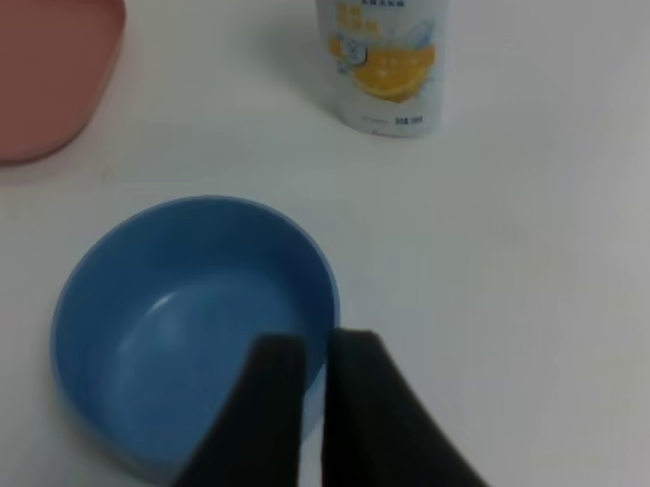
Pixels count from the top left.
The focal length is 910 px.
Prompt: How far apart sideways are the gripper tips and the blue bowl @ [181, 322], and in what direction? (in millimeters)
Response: 43 mm left

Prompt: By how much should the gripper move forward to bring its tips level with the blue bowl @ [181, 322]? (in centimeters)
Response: 25.0 cm

